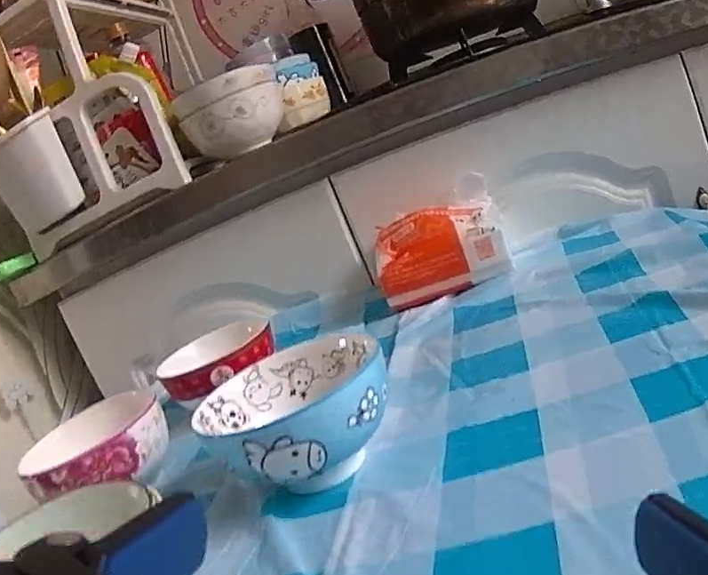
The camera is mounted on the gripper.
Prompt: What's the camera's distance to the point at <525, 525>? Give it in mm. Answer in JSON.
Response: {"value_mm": 267}

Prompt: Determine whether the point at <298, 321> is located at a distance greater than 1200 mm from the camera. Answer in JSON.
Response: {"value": false}

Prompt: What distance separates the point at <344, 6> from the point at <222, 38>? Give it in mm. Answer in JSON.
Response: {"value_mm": 257}

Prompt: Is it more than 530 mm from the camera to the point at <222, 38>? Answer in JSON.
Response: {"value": true}

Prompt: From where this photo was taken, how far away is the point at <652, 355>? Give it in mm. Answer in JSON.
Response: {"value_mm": 368}

